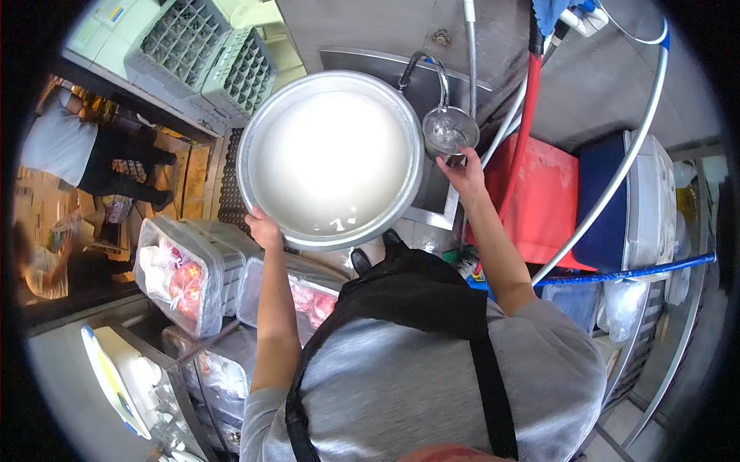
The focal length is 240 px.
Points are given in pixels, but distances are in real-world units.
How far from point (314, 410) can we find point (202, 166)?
1.72 m

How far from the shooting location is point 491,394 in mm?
134

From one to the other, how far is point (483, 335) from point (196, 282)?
3.026 ft

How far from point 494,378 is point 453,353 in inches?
1.83

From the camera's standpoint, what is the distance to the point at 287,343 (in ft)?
1.03

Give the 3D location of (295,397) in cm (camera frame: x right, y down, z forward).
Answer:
(-8.0, 16.4, 19.0)

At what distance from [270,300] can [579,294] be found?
3.611 feet

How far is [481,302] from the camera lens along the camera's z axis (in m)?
0.22

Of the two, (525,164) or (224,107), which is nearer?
(525,164)

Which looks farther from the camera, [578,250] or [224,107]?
[224,107]

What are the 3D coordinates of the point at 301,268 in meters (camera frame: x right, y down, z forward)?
(-0.344, 0.150, 1.075)

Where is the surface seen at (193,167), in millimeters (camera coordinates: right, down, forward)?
(-1287, -492, 1271)

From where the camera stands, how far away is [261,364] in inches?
10.84

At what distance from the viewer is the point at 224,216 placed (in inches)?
48.87

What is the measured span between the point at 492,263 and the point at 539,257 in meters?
0.53

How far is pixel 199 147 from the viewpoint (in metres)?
1.26

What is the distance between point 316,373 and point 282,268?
0.26m

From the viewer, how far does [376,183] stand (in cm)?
51.8

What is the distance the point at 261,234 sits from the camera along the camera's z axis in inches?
17.83

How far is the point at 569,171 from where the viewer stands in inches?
26.63
